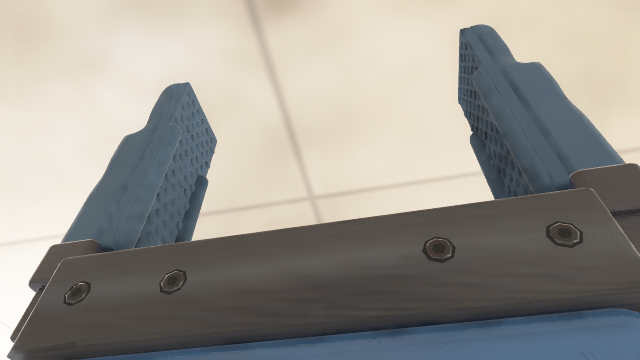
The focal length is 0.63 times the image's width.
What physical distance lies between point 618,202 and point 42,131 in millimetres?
265

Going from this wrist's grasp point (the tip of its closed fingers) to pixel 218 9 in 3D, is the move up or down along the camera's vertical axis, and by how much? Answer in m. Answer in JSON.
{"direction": "up", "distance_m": 0.044}

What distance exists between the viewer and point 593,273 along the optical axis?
54 millimetres

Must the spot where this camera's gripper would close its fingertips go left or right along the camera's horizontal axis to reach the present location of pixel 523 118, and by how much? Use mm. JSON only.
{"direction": "right", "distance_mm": 45}

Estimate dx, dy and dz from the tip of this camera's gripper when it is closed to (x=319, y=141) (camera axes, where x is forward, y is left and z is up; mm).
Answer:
(86, 2, -11)

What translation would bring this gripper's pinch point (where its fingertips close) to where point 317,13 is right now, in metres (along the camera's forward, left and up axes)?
(0.036, 0.003, 0.043)

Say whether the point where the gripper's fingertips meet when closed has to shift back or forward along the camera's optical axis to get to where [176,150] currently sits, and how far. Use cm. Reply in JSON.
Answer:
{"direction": "back", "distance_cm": 2.0}

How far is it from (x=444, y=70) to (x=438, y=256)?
166 mm

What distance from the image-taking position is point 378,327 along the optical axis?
0.185 ft

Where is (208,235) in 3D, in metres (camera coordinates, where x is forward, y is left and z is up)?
(0.294, 0.080, -0.040)

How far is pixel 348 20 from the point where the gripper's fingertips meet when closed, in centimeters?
5.7

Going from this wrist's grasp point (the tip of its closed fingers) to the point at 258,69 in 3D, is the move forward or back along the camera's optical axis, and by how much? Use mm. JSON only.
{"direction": "forward", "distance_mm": 55}

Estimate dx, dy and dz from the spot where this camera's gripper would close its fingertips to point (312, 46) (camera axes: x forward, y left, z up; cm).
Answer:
(4.7, 0.6, 3.2)

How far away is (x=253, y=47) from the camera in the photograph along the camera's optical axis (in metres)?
0.20

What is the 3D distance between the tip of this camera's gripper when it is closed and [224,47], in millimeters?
74

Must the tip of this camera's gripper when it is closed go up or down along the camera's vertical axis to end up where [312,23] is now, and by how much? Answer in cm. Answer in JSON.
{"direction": "up", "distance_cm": 4.0}

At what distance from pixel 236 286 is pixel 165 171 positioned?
0.06 metres

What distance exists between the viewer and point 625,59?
0.20 metres

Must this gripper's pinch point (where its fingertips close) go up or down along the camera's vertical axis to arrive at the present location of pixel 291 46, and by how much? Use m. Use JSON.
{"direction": "up", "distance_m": 0.032}

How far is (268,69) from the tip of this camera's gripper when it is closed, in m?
0.07
